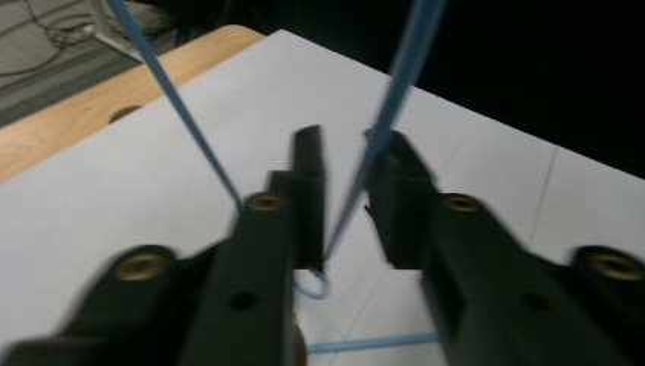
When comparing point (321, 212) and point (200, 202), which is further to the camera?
point (200, 202)

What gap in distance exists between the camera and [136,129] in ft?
1.083

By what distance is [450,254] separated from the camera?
0.226 feet

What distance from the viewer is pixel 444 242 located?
0.236 feet

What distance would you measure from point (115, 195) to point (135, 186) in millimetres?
17

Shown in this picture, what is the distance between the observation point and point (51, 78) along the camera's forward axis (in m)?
1.418

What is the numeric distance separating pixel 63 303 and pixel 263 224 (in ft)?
0.750

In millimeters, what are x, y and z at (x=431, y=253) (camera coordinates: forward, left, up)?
(80, -27, -17)

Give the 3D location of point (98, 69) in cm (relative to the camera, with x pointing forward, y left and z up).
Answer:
(149.3, 101.5, 51.3)

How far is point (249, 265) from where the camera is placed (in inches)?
2.40

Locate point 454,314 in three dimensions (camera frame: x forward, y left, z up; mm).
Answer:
(70, -28, -28)

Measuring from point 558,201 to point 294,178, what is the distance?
334 millimetres

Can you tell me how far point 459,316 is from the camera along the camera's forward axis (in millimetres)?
67

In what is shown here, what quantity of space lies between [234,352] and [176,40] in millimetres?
1922

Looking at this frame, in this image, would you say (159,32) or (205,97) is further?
(159,32)

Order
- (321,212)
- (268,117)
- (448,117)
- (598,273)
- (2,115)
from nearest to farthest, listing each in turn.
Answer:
(598,273), (321,212), (268,117), (448,117), (2,115)

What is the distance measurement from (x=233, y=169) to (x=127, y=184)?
9.0 centimetres

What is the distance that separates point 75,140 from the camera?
1.123ft

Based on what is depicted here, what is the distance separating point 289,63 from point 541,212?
335mm

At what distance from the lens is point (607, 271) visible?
60 millimetres

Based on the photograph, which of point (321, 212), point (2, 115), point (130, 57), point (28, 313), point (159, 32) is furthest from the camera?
point (159, 32)

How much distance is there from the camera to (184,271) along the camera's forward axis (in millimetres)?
66

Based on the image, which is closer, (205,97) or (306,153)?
(306,153)
